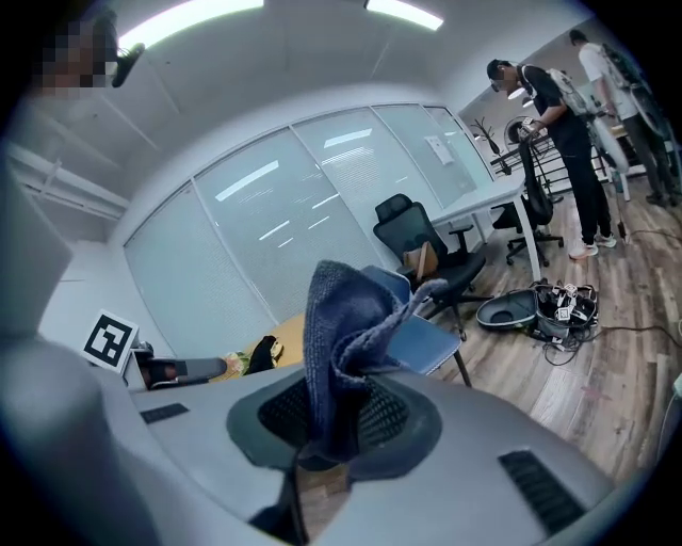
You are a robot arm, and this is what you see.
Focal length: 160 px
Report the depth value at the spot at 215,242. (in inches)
About 43.8 in from the camera.
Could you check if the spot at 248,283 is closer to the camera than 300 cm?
Yes.
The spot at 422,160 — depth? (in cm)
Looks like 160.7 cm.
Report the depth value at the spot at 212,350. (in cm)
It's about 110.4 cm away.
